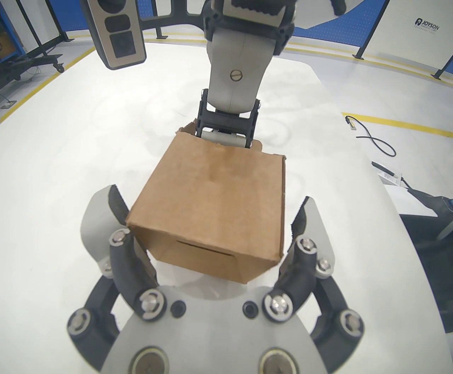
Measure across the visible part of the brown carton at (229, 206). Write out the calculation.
Physical size ≈ 8.2 cm
Edge pixels: (144, 186), (283, 220)
Apparent size = √((283 − 144)² + (220 − 186)²) = 143 px
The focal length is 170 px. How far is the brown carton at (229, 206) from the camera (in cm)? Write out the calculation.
Depth = focal length × physical size ÷ apparent size = 170 × 8.2 ÷ 143 = 9.7 cm
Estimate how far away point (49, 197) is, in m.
0.177
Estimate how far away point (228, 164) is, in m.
0.116
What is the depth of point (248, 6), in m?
0.086
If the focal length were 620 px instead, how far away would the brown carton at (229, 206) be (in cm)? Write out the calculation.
Depth = focal length × physical size ÷ apparent size = 620 × 8.2 ÷ 143 = 35.6 cm
